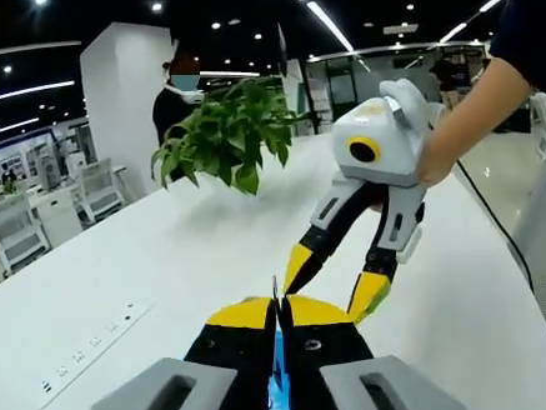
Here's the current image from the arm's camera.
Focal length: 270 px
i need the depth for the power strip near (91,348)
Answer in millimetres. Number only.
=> 284
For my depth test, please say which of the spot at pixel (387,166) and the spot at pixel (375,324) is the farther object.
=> spot at pixel (375,324)
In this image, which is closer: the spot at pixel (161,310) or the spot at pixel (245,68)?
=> spot at pixel (161,310)
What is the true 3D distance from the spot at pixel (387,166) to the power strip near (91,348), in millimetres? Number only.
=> 450
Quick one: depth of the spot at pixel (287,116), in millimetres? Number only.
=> 653
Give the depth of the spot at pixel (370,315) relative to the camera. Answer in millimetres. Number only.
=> 293
